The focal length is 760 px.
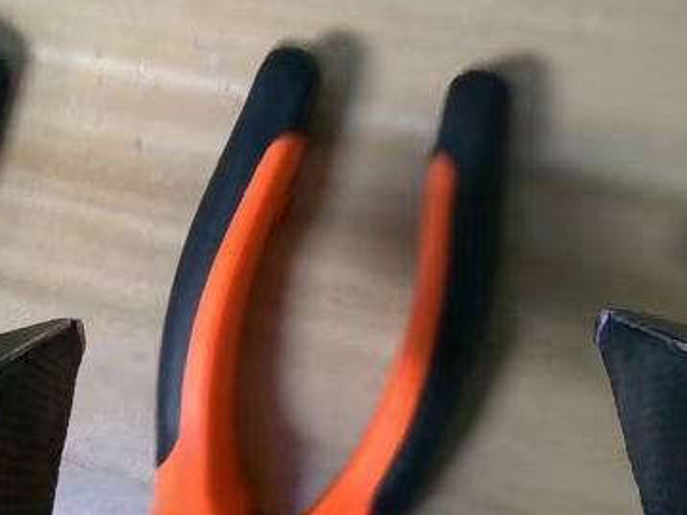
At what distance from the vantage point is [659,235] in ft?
0.422

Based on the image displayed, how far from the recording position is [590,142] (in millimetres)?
133

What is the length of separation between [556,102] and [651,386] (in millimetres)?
60

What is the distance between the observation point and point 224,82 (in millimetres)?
149

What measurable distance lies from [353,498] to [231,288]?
41 millimetres

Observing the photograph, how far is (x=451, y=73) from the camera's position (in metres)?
0.140

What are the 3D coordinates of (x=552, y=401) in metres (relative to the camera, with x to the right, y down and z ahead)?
(0.034, 0.024, 0.129)

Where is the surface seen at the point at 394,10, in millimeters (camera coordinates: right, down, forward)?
(9, -46, 143)

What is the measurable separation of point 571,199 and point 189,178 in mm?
71

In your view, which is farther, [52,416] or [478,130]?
[478,130]

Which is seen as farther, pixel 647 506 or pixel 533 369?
pixel 533 369

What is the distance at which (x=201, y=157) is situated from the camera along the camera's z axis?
0.148 m

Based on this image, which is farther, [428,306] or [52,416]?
[428,306]

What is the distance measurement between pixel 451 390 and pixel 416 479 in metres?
0.016

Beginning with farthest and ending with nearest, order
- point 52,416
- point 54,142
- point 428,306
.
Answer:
point 54,142 > point 428,306 > point 52,416

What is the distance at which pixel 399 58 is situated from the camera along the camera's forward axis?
5.59 inches

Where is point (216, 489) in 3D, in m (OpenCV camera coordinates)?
(-0.022, 0.040, 0.126)

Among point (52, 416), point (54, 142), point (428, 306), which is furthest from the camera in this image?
point (54, 142)

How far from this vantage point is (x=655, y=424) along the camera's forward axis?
0.091 meters

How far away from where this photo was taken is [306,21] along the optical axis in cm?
14.6

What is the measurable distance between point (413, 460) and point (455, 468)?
0.011m

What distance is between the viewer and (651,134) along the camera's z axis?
0.430ft
